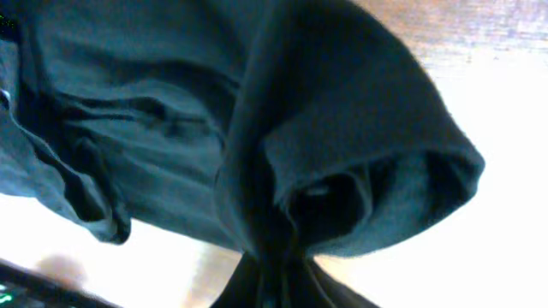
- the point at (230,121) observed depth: 128 mm.
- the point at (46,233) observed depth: 323 mm.
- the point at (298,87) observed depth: 104 mm.
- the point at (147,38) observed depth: 122 mm.
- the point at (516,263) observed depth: 139 mm.
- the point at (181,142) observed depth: 148 mm.
